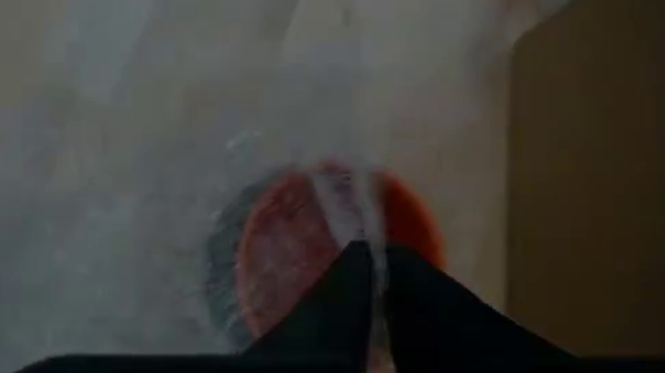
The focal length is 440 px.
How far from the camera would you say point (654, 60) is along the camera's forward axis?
0.242m

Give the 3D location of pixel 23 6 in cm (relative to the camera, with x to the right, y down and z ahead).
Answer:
(-18.4, -10.8, 25.9)

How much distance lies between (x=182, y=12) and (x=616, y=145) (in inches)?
11.06

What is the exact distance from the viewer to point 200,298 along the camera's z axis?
259 millimetres

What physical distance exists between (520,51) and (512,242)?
161 millimetres

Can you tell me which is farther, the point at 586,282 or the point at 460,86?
the point at 460,86

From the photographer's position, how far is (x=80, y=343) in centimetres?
23.5

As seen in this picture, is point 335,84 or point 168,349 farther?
point 335,84

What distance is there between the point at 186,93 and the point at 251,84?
0.139ft

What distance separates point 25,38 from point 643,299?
36.6cm

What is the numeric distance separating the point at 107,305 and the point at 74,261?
0.030 m

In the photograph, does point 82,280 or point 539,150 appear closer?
point 82,280

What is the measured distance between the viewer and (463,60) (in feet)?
1.183

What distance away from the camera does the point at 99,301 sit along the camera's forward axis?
0.793 feet

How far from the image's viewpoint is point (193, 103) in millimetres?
281

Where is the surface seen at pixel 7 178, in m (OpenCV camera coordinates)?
(-0.178, -0.004, 0.239)

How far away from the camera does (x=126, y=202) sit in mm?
256

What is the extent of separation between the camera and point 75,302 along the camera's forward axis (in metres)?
0.238

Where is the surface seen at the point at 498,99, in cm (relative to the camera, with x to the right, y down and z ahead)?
(13.7, -7.2, 36.5)

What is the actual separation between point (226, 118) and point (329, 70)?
0.084m

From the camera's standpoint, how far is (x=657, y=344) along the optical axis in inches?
8.16
